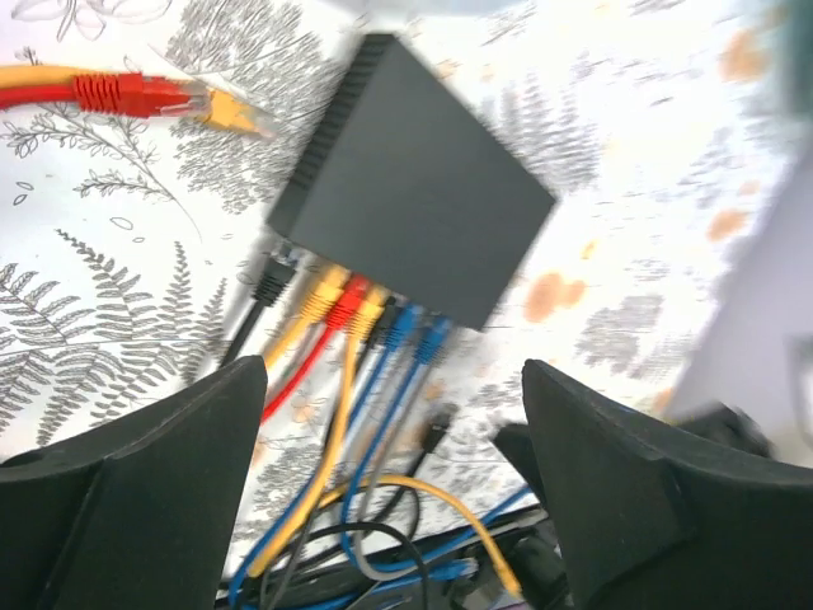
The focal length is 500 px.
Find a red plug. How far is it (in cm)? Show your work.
Pixel: (140, 95)
Endpoints: (141, 75), (141, 117)
Size in pixels = 117 - 75 = 42 px
Real size ~ 1.4 cm
Distance from the camera = focal length * real size / size in pixels = 500 * 1.4 / 42 = 16.7 cm
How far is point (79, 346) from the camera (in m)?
0.210
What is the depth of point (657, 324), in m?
0.545
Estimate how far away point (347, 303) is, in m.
0.262
